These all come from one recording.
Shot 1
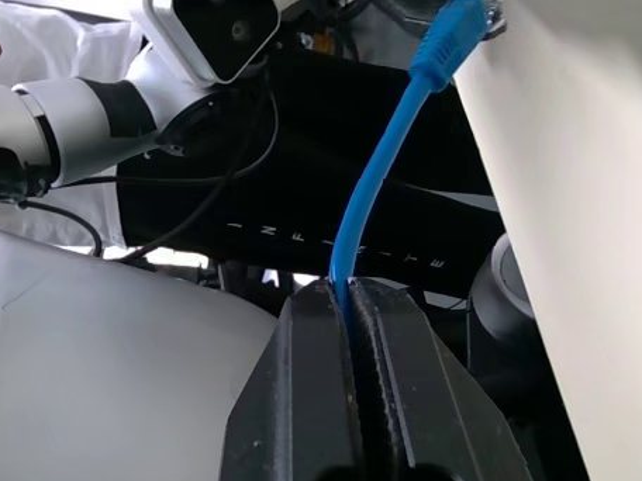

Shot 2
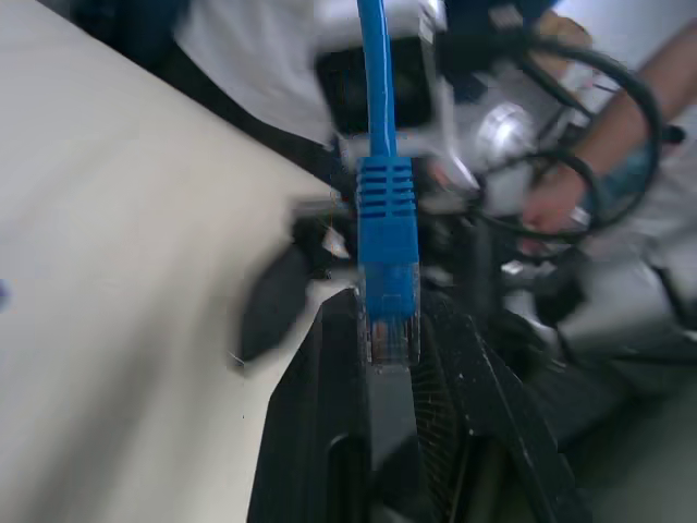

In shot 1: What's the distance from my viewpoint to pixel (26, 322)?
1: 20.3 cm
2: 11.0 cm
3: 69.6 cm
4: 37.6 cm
1
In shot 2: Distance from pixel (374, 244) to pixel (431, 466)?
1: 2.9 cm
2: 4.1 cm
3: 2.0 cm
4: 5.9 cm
2
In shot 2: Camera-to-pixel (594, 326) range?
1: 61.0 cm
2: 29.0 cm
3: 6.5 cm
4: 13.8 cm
2
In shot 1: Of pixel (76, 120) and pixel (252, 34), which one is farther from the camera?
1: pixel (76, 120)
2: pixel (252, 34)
1
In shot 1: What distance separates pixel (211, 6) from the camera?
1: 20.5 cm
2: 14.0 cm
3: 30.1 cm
1
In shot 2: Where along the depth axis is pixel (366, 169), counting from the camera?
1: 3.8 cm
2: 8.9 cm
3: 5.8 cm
2
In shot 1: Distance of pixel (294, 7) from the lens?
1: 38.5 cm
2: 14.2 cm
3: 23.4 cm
3
